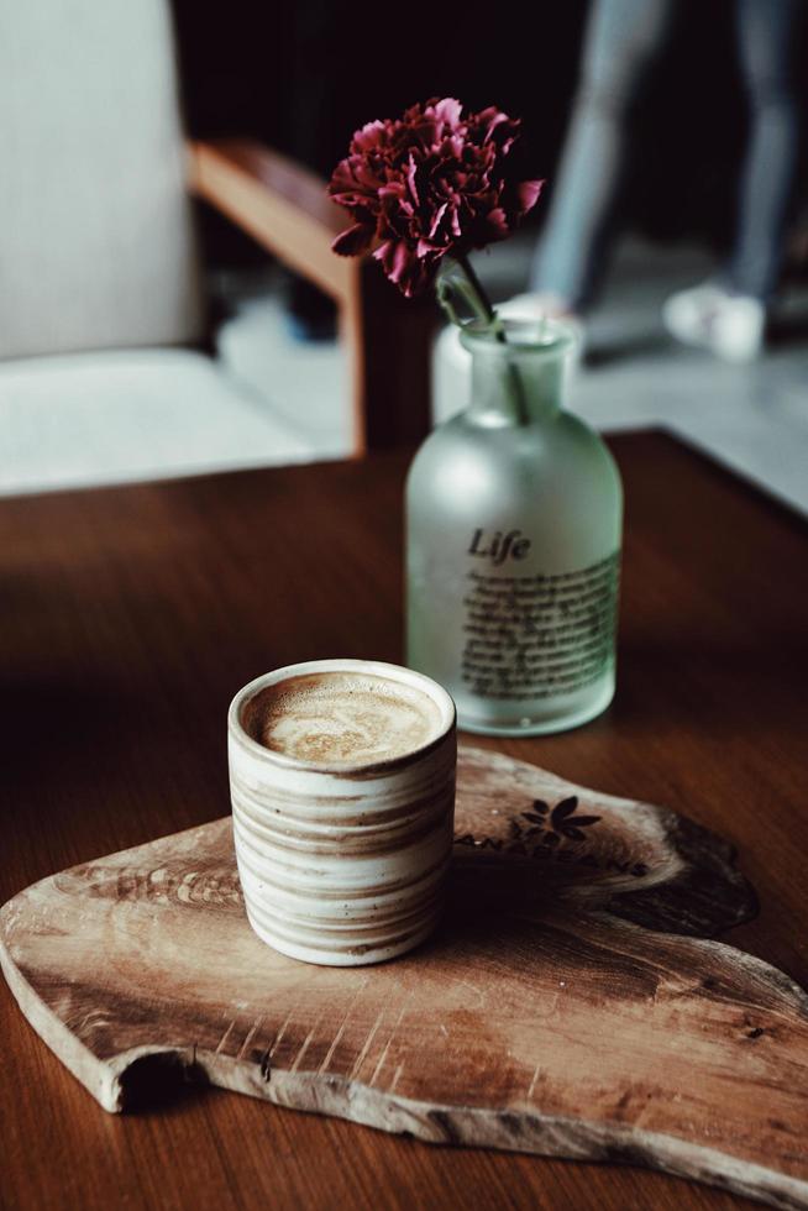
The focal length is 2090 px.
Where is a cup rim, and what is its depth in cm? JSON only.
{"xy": [341, 666], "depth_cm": 75.4}
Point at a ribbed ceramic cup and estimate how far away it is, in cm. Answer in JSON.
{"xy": [344, 833], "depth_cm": 68.7}
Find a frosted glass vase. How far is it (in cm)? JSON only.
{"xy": [514, 546], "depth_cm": 84.8}
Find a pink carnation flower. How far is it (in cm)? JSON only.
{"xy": [430, 189], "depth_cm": 75.2}
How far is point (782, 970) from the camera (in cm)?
72.7
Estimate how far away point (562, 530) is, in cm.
84.9
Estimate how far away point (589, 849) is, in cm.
78.9
